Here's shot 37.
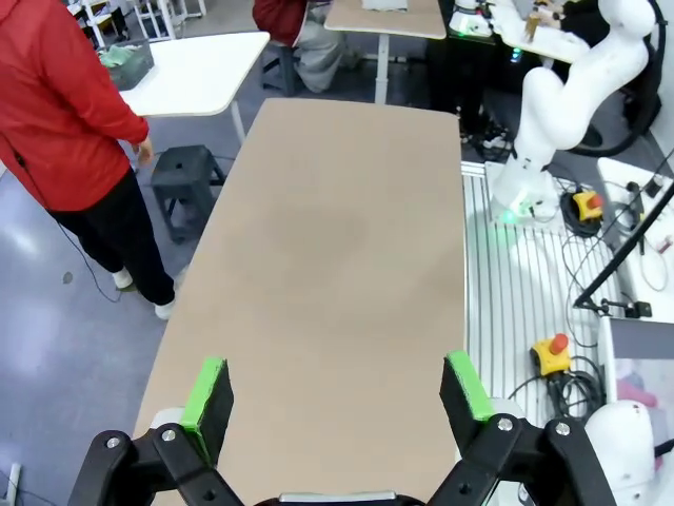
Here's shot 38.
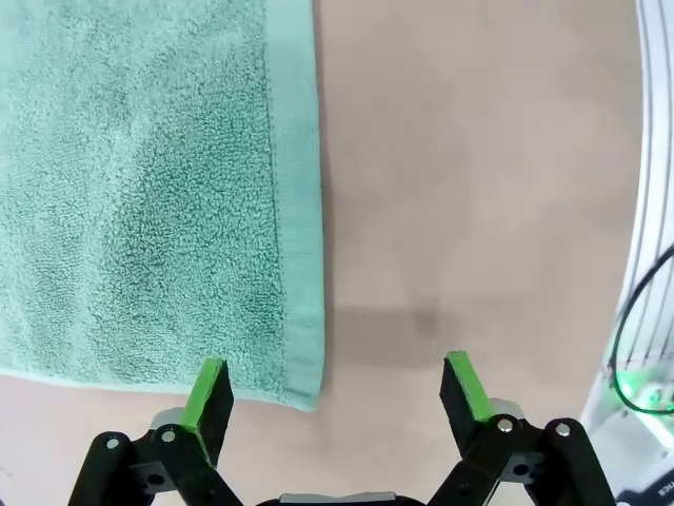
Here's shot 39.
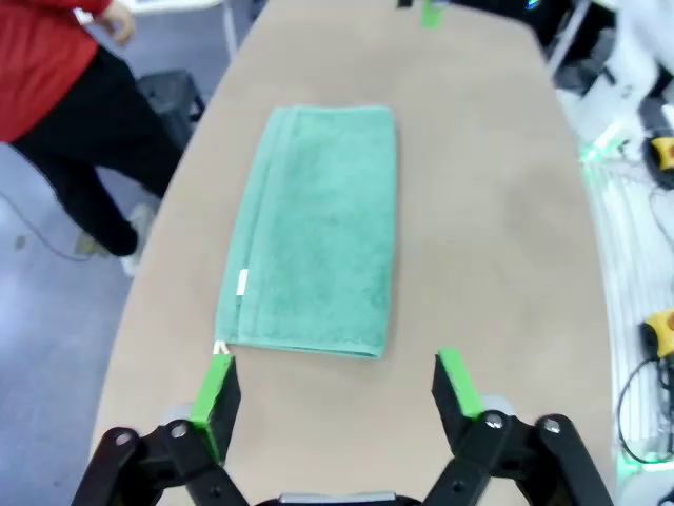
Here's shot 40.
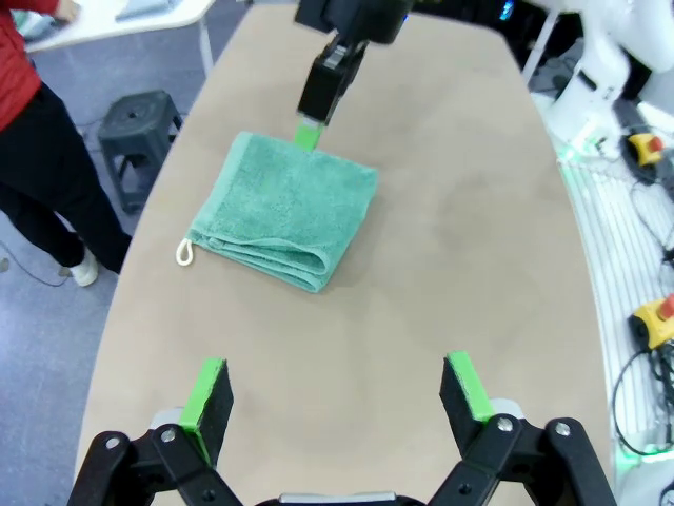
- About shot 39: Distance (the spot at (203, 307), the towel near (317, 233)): 15 centimeters
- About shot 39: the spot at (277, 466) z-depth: 33 centimeters
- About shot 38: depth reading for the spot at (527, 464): 9 centimeters
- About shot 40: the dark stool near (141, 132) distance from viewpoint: 115 centimeters
